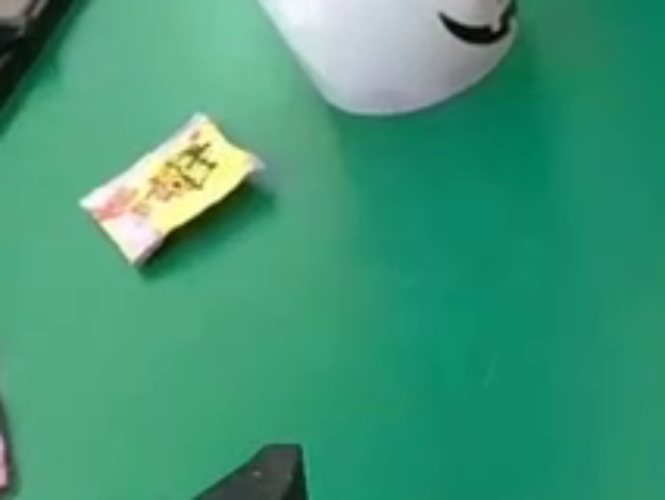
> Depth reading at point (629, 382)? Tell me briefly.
34.2 cm from the camera.
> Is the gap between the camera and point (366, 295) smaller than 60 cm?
yes
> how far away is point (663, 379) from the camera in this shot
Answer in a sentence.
The depth is 33.8 cm.
